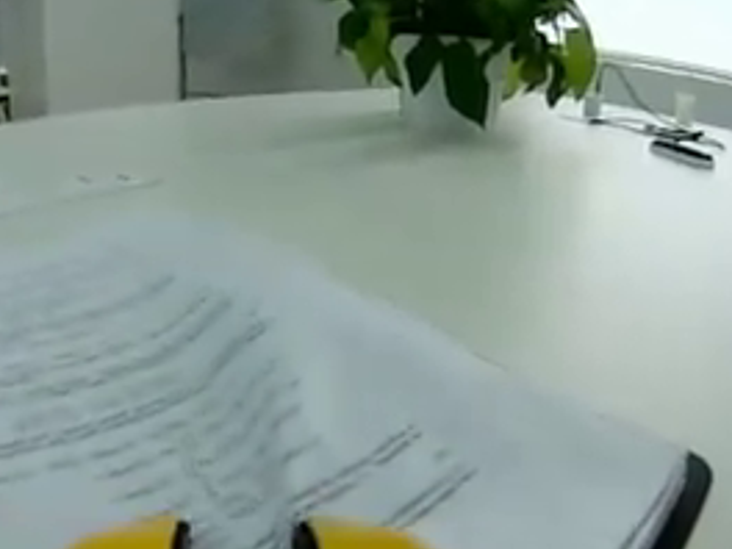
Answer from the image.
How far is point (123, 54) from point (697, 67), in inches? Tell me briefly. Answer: The estimated distance from point (697, 67) to point (123, 54) is 99.8 inches.
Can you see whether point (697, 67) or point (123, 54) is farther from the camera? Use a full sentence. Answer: In terms of distance to the camera, between point (697, 67) and point (123, 54) the larger belongs to point (123, 54).
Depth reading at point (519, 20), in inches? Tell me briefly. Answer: Point (519, 20) appears at a camera distance of 23.2 inches.
